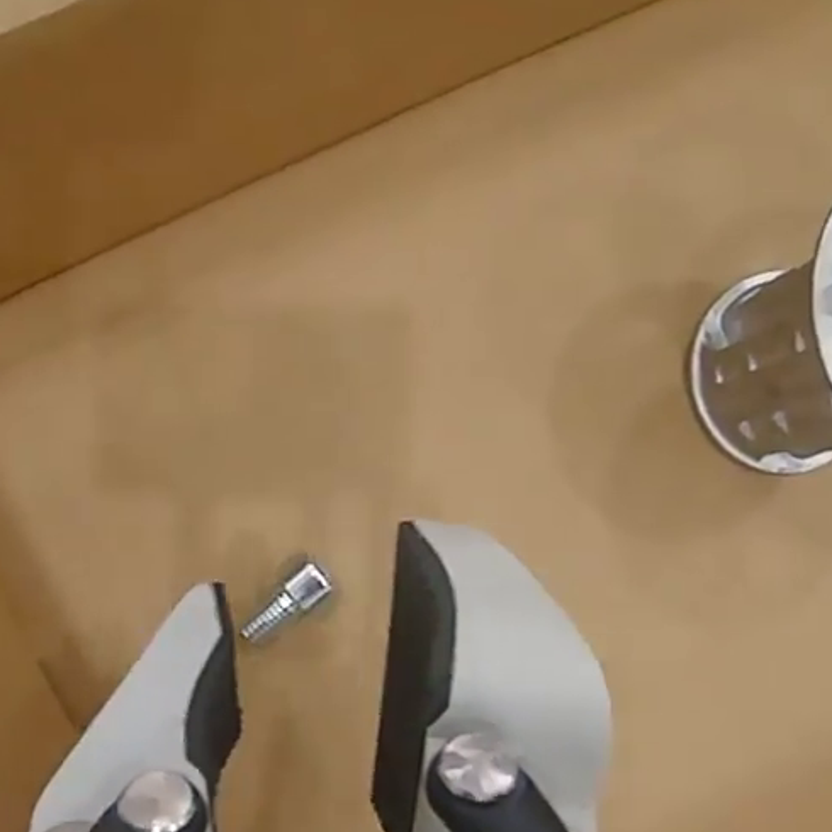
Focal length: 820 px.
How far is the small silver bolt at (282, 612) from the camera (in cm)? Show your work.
Physical span: about 2.1 cm
Edge pixels: (252, 643), (324, 571)
Span in the image = sqrt((324 - 252)^2 + (643 - 571)^2) = 102 px
Distance from the camera = focal length * physical span / span in the image = 820 * 2.1 / 102 = 16.9 cm
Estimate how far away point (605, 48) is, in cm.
17.0
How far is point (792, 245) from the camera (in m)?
0.17
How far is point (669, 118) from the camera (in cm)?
17.1
